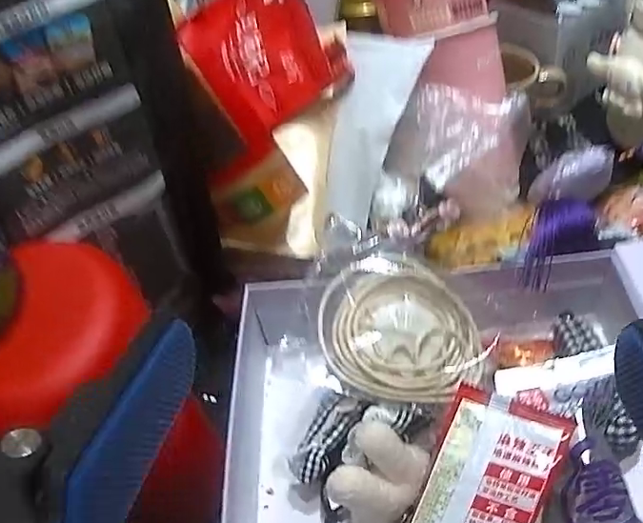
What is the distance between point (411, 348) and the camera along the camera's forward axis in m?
0.278

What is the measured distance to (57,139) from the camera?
252 mm

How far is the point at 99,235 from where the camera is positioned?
0.930 ft

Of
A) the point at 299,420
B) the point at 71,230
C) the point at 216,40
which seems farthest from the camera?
the point at 216,40

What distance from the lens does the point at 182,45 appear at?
0.889ft

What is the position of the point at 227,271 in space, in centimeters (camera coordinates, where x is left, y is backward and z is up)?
(5.9, -36.1, -0.7)

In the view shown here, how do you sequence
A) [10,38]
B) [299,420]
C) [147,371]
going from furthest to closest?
1. [299,420]
2. [10,38]
3. [147,371]

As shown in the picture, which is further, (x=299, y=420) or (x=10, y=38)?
(x=299, y=420)

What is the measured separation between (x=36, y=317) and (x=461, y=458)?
19.2 cm

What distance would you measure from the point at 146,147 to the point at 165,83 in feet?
0.108

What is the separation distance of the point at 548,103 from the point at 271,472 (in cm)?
38.7

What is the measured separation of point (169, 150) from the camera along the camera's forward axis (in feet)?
0.956

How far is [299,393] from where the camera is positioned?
1.142 feet

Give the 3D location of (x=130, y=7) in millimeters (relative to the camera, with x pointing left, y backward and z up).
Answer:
(93, -244, 114)

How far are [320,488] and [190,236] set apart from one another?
0.513 ft

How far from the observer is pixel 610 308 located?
0.325 metres

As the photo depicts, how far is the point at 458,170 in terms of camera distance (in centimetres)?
30.4

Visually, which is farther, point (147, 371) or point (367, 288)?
point (367, 288)

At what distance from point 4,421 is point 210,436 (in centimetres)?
12.7

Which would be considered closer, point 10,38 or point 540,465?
point 10,38

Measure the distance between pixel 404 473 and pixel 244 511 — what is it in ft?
0.265

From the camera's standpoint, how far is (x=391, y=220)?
34.4 centimetres

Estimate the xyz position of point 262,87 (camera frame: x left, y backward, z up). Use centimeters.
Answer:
(4.3, -39.8, 12.1)
